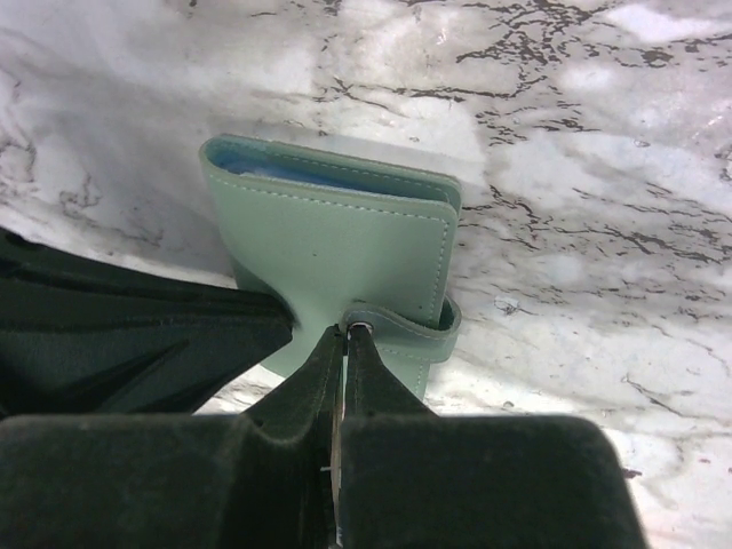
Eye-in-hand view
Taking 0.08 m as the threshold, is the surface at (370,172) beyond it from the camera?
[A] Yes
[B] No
[A]
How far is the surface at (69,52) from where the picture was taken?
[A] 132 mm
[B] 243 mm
[A]
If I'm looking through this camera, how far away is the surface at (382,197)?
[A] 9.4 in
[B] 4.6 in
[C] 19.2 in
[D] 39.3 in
[B]
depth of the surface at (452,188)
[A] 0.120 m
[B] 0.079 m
[A]
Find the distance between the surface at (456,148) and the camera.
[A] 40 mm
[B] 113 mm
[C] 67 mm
[B]
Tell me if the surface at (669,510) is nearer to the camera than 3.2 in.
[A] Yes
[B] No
[B]
